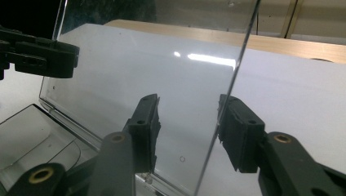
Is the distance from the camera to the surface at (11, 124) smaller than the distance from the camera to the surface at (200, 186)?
no
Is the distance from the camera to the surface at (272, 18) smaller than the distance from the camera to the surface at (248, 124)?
no
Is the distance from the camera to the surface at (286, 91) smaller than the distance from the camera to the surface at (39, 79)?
yes
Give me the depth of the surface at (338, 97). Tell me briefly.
Approximately 0.188 m.
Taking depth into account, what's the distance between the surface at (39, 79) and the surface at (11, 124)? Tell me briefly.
roughly 0.161 m
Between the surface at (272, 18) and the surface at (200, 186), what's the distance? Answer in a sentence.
The distance is about 1.356 m.
